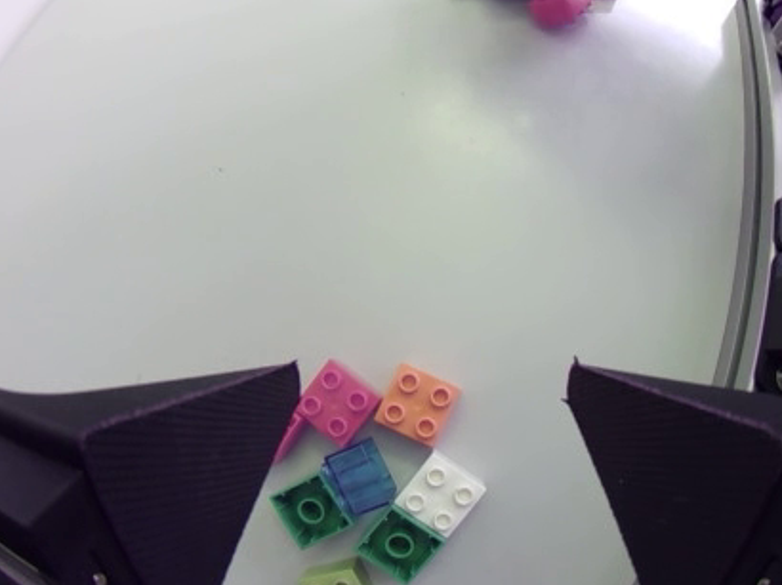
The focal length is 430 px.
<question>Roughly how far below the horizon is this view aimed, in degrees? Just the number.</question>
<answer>76</answer>
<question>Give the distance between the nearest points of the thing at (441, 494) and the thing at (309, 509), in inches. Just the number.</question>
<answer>1</answer>
